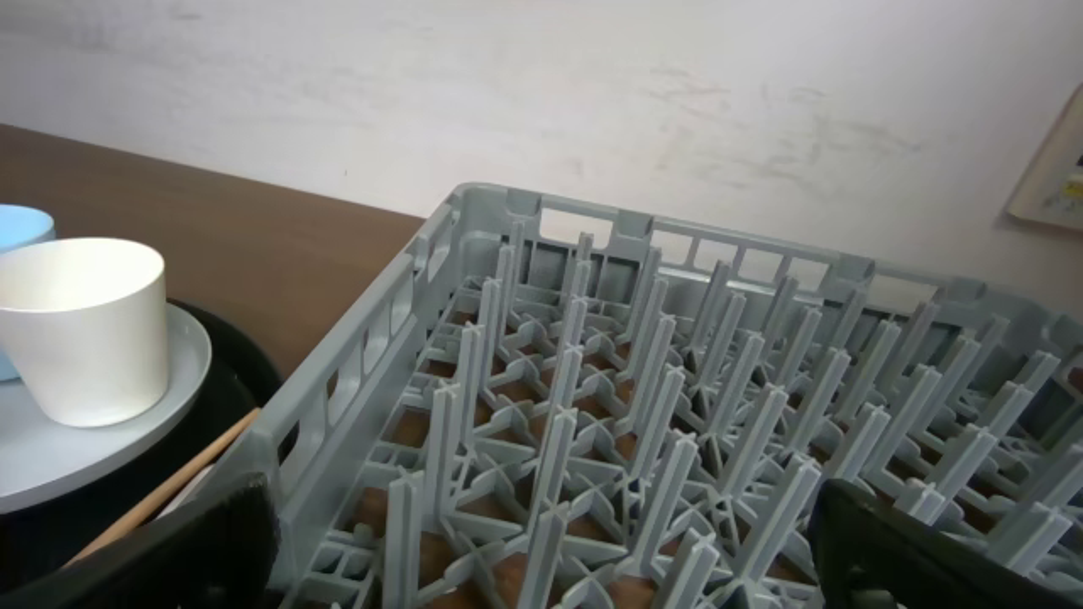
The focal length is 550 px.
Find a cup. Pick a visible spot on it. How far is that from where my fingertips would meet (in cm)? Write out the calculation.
Where the fingertips would meet: at (535, 505), depth ≈ 9.5 cm
Cup: at (85, 337), depth ≈ 25.5 cm
Forward = object depth − fingertip depth = 25.5 − 9.5 = 16.0 cm
Right of the fingertips ≈ -21.1 cm
Down from the fingertips ≈ -1.9 cm
Distance = √(forward² + right² + down²) = √(16.0² + (-21.1)² + (-1.9)²) = 26.5 cm
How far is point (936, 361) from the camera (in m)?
0.470
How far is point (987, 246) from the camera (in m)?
0.539
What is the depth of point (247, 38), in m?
0.591
